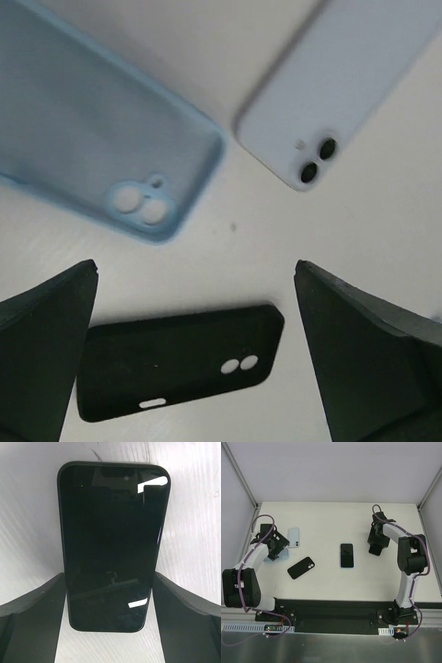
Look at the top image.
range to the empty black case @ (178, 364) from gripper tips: 6 in
